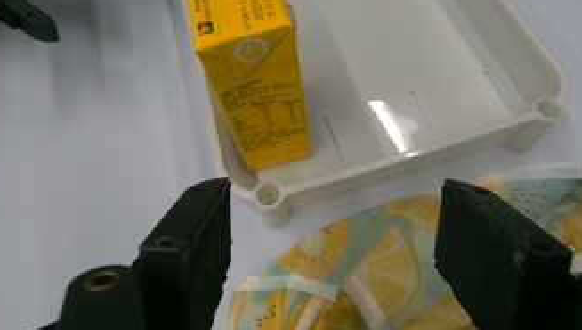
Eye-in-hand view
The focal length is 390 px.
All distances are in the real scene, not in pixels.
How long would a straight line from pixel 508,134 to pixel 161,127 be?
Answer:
8.8 in
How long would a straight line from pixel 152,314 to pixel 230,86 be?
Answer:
4.9 in
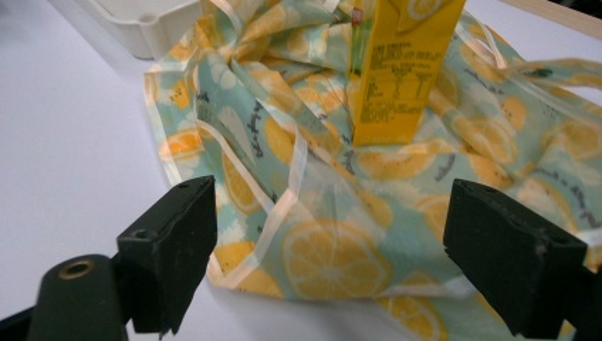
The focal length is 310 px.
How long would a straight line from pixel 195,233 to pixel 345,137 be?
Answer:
6.3 in
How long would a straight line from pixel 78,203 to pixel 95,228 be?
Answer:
0.9 in
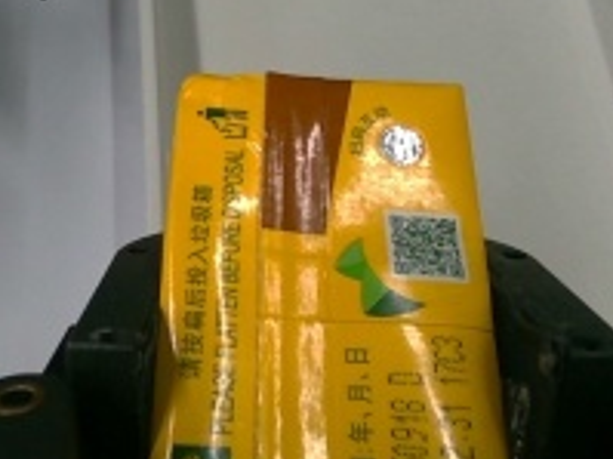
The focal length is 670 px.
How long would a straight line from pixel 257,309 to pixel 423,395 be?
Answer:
0.8 in
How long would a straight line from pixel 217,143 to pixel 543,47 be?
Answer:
9.6 in
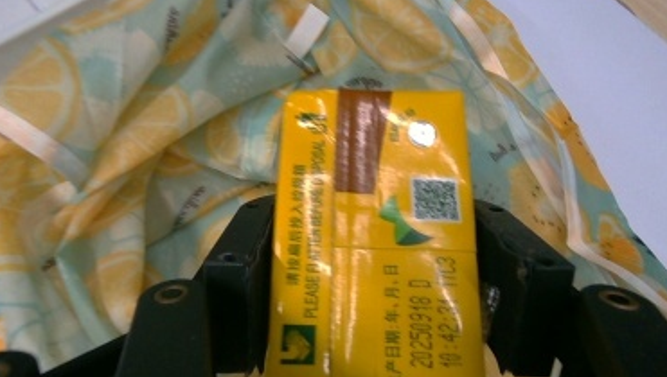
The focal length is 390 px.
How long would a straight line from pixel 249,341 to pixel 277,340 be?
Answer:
0.2 in
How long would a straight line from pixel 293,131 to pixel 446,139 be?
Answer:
1.3 in
